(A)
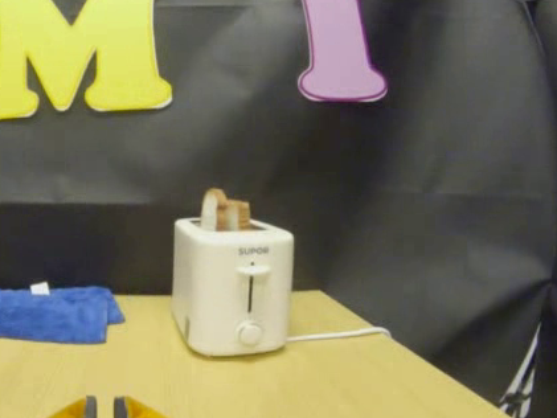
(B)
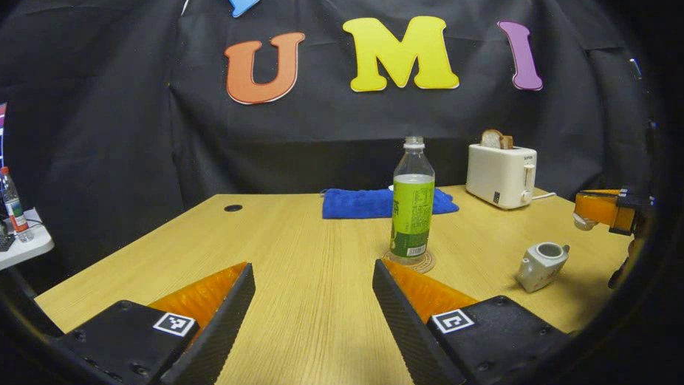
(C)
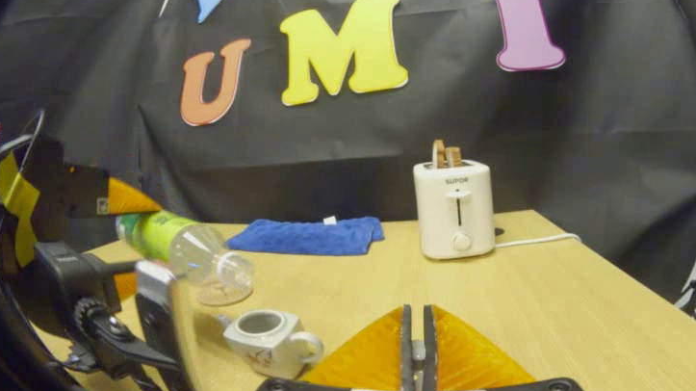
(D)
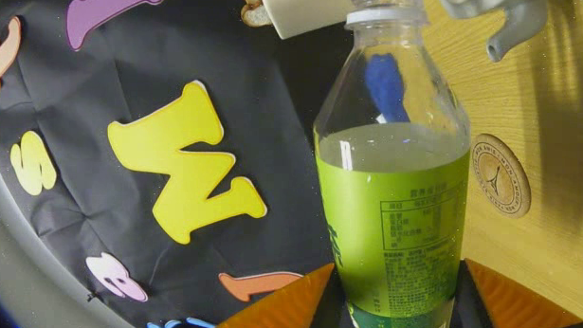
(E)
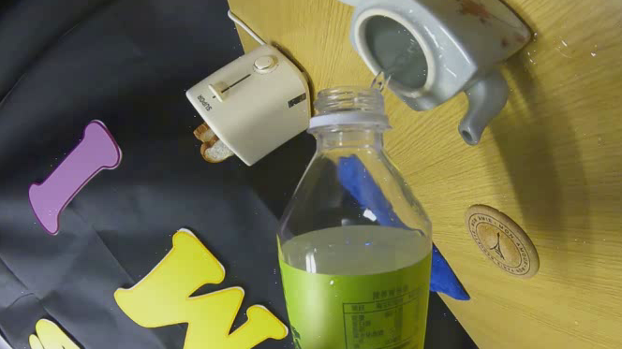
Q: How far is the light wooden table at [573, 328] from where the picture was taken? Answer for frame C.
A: 8.3 inches
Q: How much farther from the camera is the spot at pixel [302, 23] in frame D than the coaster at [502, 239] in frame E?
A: 7.8 inches
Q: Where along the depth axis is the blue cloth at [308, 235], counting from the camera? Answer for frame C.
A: 26.6 inches
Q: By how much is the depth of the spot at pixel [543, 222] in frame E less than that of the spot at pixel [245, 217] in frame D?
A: 19.8 inches
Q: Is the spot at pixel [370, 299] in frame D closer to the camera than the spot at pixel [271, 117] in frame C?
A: Yes
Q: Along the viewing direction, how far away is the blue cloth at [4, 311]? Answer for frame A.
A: 19.4 inches
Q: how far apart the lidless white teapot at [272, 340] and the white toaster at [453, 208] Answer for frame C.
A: 13.6 inches
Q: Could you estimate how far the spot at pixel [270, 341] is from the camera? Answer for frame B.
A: 7.4 inches
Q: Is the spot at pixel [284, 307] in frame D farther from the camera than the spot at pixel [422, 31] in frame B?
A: No
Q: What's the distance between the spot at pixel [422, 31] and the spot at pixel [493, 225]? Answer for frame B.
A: 26.1 inches
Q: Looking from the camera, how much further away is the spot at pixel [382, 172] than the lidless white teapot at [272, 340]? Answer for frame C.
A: 20.3 inches
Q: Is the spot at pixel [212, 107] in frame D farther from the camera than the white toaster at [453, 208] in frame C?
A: Yes
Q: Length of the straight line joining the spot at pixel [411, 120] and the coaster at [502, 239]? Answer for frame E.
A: 6.5 inches
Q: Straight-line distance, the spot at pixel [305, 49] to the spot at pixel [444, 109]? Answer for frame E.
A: 8.6 inches
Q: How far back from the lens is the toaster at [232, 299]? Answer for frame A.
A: 18.4 inches
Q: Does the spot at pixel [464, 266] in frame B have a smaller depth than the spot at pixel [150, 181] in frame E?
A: Yes
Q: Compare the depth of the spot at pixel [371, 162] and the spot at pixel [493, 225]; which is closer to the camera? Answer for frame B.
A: The spot at pixel [493, 225]
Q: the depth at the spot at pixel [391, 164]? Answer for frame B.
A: 26.8 inches
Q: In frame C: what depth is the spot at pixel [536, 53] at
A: 19.8 inches
